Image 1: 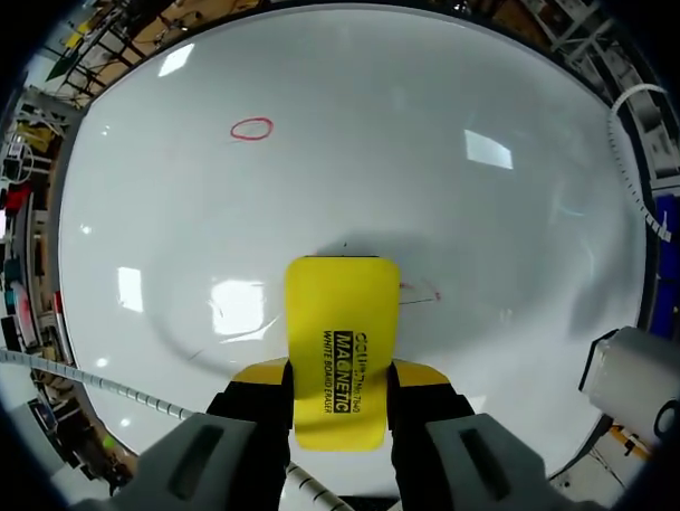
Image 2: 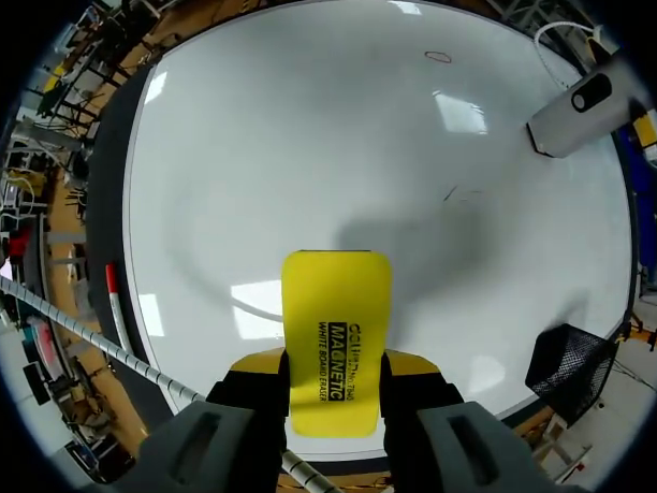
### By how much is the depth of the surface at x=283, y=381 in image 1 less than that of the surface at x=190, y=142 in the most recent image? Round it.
10 cm

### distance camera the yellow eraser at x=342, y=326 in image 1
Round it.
9 cm

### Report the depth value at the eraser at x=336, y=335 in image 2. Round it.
9 cm

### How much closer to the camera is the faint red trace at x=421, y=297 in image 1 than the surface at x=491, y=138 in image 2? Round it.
3 cm

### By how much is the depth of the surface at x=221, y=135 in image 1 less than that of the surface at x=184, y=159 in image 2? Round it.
5 cm

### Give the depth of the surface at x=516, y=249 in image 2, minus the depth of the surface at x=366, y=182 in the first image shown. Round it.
3 cm

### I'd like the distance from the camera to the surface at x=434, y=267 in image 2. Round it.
16 cm

